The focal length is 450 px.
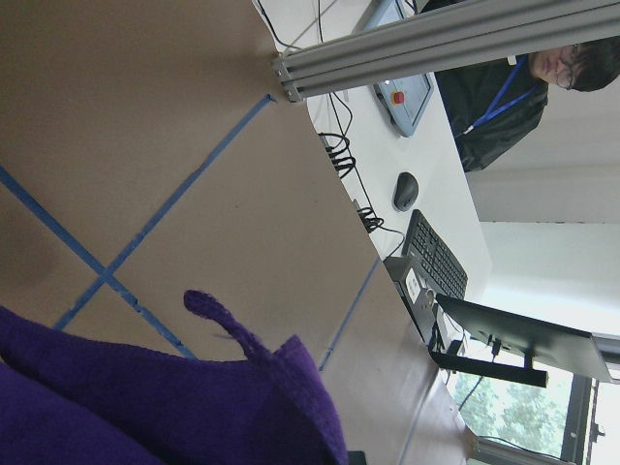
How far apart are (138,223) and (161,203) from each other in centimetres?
3.7

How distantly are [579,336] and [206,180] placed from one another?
75.6cm

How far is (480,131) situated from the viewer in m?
1.629

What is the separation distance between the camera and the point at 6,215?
40.4cm

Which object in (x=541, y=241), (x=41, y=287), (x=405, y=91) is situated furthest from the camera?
(x=541, y=241)

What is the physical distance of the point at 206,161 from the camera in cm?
57.6

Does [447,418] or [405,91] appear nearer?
[405,91]

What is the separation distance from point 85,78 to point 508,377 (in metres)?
1.122

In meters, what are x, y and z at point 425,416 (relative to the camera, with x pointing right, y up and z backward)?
(0.283, -0.445, -1.106)

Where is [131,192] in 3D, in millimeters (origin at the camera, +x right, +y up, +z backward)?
(-198, 47, -497)

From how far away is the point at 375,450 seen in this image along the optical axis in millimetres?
924

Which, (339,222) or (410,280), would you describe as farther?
(410,280)

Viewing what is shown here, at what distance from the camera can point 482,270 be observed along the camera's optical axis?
172.5cm

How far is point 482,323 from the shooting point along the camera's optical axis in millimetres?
1064

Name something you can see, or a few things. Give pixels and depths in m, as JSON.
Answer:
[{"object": "seated person", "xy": [523, 96], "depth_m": 1.542}]

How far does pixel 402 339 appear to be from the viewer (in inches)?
39.55

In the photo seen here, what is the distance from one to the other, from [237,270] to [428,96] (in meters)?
0.866

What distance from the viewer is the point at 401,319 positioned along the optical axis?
39.31 inches
